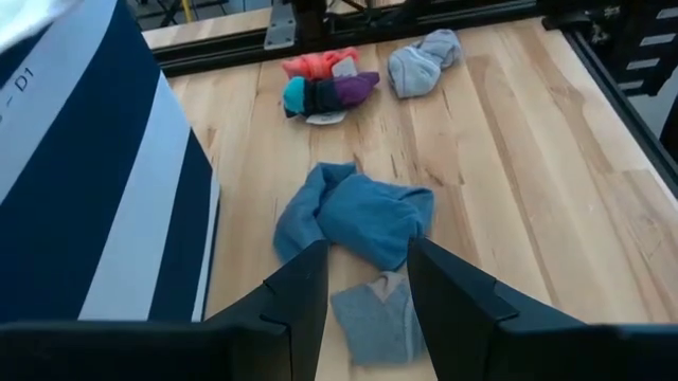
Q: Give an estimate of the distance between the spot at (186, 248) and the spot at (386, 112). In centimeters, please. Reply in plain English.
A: From the spot at (186, 248) to the spot at (386, 112) it is 30.7 cm.
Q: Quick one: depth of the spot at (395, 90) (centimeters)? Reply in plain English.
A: In this image, the depth of the spot at (395, 90) is roughly 48.9 cm.
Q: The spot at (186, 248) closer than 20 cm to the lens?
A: nope
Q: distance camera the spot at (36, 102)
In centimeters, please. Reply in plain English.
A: Along the camera's viewing axis, the spot at (36, 102) is 18.0 cm out.
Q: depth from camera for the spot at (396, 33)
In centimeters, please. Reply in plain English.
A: In camera coordinates, the spot at (396, 33) has a depth of 57.0 cm.
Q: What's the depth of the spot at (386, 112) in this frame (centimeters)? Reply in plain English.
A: The distance between the lens and the spot at (386, 112) is 47.9 cm.
